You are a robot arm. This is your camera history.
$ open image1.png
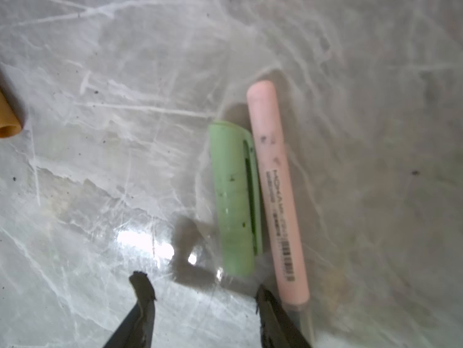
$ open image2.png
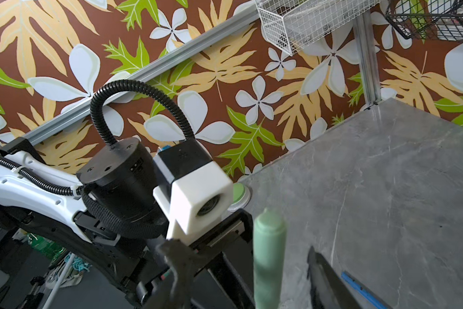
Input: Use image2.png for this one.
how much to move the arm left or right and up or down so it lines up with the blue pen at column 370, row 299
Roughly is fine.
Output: 20cm right, 30cm down
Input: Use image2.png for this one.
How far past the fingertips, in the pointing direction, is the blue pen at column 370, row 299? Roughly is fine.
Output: About 15cm
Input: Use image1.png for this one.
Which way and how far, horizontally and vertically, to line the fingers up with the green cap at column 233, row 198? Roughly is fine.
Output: 1cm right, 5cm up
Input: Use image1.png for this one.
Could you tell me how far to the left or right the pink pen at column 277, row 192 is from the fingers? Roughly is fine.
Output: 3cm right
